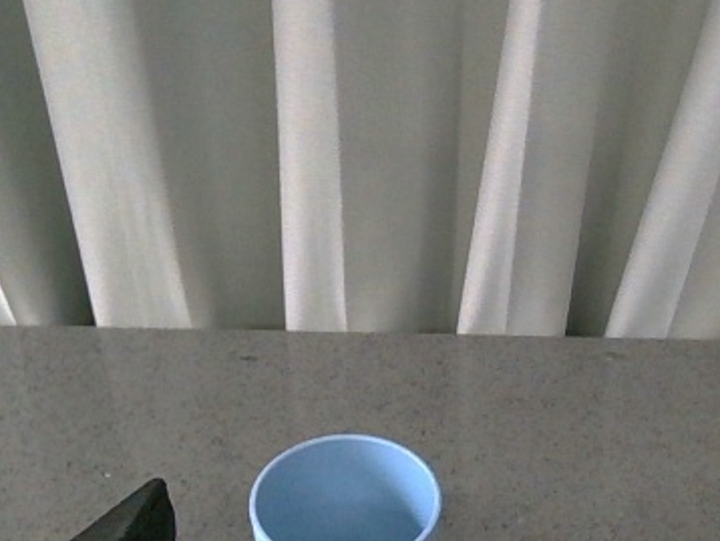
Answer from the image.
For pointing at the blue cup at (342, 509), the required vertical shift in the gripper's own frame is down.
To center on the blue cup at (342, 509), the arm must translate left.
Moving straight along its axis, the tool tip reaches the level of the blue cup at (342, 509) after 21.1 centimeters.
